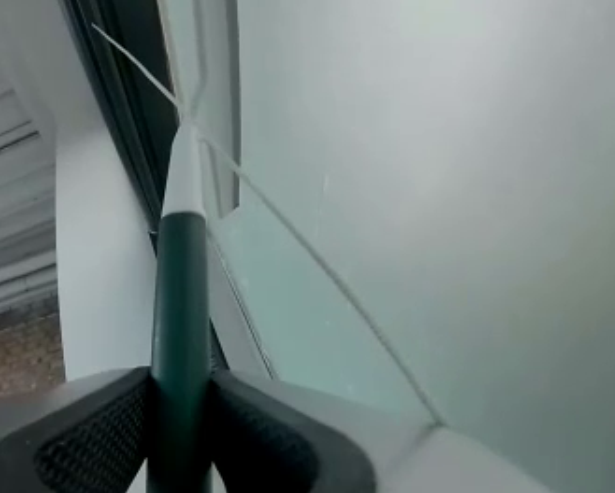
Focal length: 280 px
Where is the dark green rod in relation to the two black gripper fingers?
Between the two fingers
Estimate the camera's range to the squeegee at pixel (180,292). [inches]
about 3.8 inches
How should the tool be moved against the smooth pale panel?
Keep a firm grip on the rod and move its thin edge gently and evenly along the panel.
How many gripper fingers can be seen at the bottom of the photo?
Two gripper fingers can be seen.
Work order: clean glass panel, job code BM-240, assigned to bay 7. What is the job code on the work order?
BM-240
